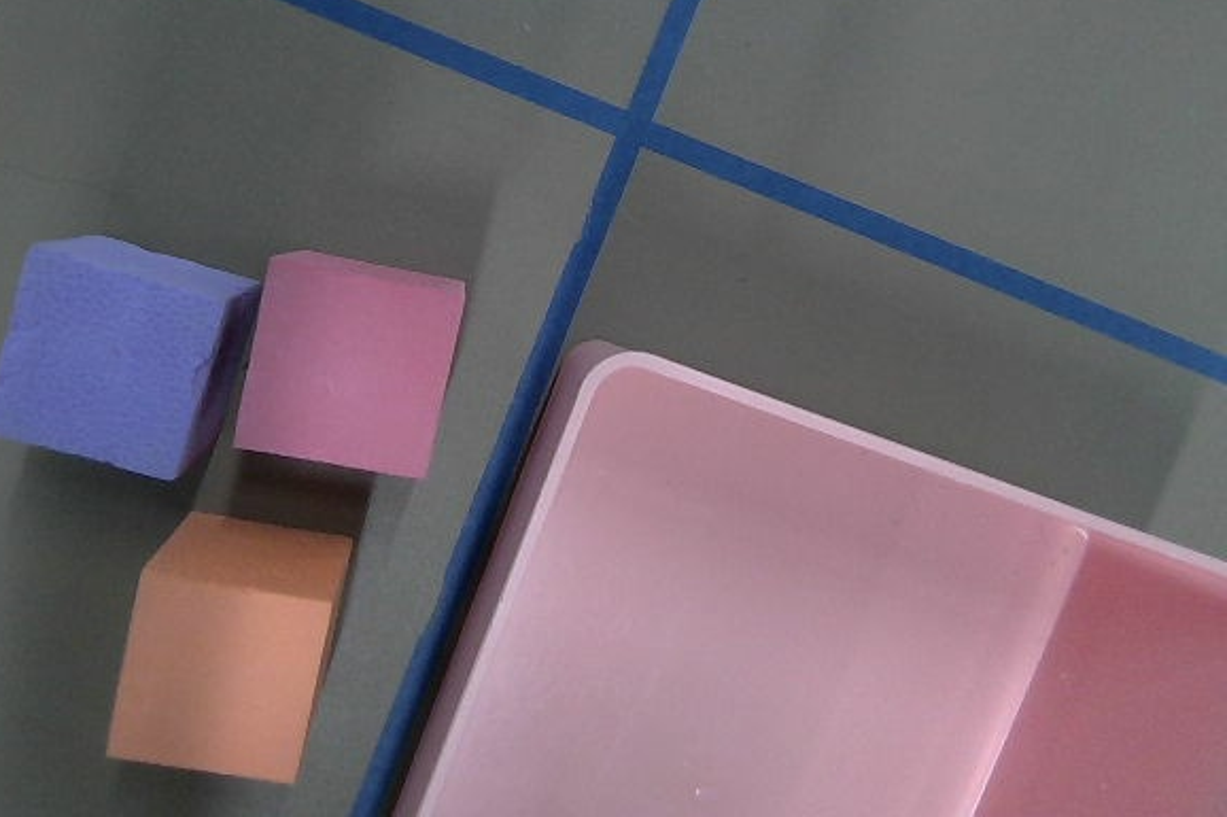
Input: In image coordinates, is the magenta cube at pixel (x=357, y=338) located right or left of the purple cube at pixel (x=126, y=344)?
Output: right
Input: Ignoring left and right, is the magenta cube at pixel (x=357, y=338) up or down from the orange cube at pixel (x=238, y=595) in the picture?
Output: up
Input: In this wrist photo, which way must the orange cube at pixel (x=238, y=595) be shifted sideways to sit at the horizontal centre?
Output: right
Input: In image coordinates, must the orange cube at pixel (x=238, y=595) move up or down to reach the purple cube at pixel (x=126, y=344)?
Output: up
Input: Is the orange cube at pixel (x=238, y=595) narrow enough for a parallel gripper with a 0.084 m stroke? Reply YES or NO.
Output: YES
